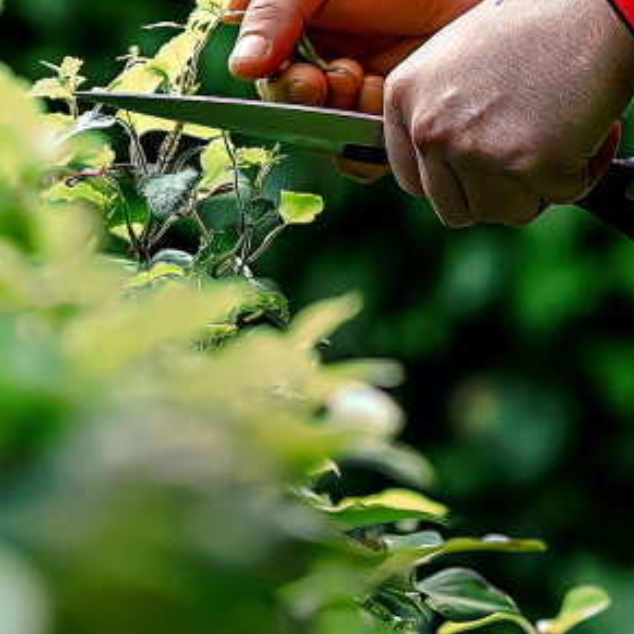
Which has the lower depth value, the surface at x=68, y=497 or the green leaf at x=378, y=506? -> The surface at x=68, y=497.
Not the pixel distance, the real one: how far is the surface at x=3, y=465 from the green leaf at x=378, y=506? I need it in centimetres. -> Straight line: 42.9 centimetres.
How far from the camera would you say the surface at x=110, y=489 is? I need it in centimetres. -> Somewhere near 82.9 centimetres.
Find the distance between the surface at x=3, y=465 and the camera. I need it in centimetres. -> I'd say 84.1 centimetres.
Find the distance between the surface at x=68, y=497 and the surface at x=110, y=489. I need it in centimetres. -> Best guess: 1.2 centimetres.
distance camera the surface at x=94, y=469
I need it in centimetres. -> 83.3 centimetres.
